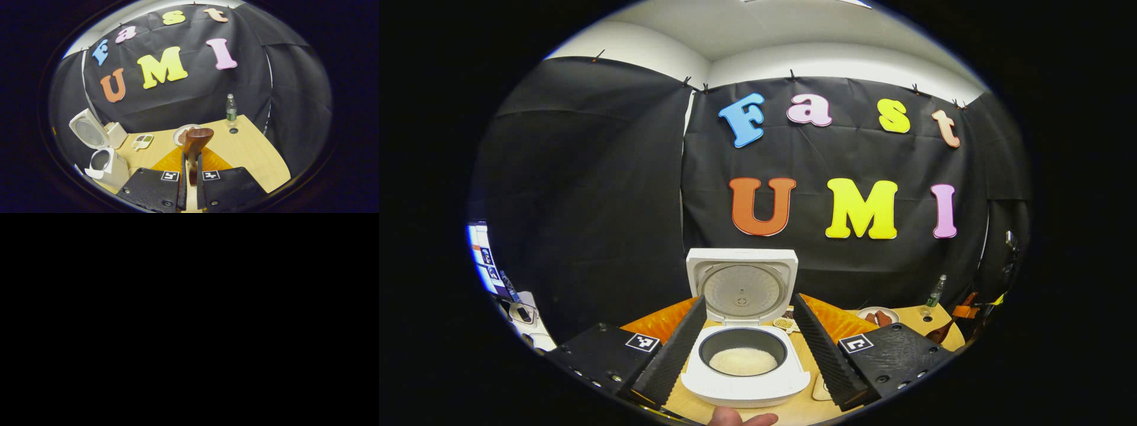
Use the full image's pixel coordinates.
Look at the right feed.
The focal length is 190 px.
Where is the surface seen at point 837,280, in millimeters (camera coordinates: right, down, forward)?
(355, 330, 733)

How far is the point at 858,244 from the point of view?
2.349ft

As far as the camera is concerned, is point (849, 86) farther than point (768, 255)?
Yes

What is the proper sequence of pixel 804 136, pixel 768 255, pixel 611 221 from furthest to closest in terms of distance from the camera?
pixel 804 136
pixel 611 221
pixel 768 255

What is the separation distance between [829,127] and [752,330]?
0.94 metres

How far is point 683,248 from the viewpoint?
0.95 m

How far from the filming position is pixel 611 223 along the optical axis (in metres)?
0.61

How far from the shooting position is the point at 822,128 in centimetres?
76.3

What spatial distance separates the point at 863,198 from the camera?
2.338 feet

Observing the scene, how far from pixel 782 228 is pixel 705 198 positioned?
40.8 cm

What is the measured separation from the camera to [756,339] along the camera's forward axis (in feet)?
1.29

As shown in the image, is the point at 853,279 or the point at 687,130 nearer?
the point at 853,279

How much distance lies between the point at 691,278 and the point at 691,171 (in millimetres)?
721

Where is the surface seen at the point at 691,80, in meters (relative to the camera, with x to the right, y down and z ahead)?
(-0.406, -0.934, 0.822)

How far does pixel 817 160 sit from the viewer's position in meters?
0.78

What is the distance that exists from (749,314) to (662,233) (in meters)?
0.63

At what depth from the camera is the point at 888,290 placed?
65.8 cm
